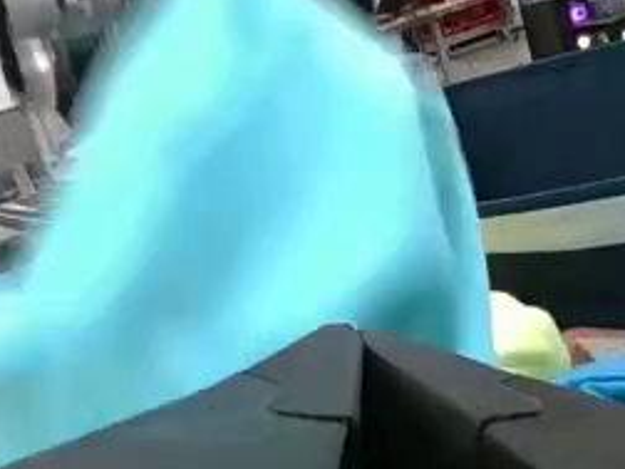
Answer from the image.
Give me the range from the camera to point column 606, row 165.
683 mm
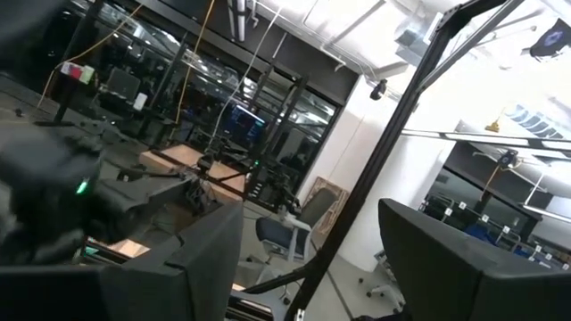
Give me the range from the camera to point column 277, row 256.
2620 mm
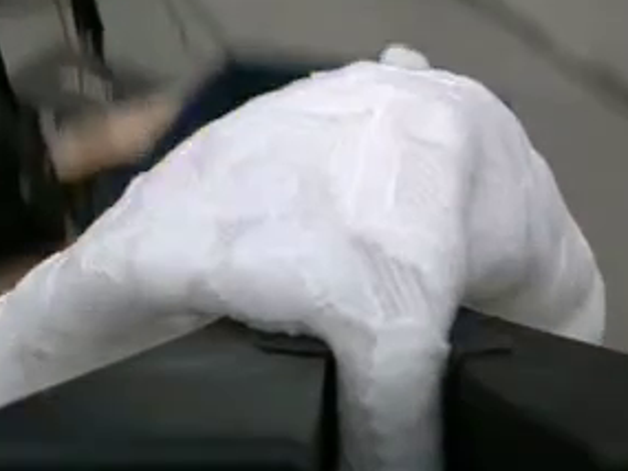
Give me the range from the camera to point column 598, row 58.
2706 mm
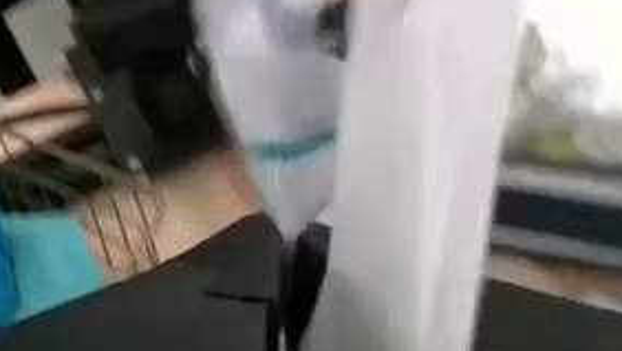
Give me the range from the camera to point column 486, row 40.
77 mm
